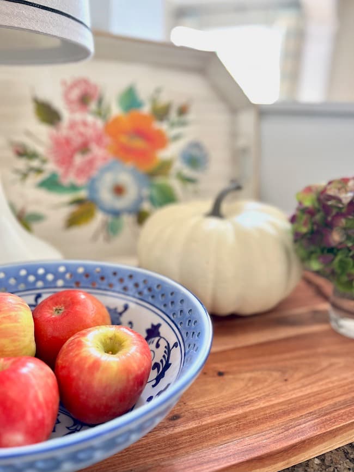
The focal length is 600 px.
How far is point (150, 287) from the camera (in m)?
0.545
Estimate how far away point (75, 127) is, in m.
0.708
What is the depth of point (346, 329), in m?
0.590
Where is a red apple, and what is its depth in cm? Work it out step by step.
Position in the image: (103, 372)
Edges: (71, 414), (135, 332)
Span in the image = √((135 − 71)² + (414 − 332)²) = 104 px
True span ≈ 7.9 cm
Distance = focal length × true span ÷ span in the image = 600 × 7.9 ÷ 104 = 45.6 cm
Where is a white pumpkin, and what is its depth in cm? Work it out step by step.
Position in the image: (223, 253)
Edges: (141, 232), (299, 273)
Span in the image = √((299 − 141)² + (273 − 232)²) = 163 px
True span ≈ 16.7 cm
Distance = focal length × true span ÷ span in the image = 600 × 16.7 ÷ 163 = 61.5 cm
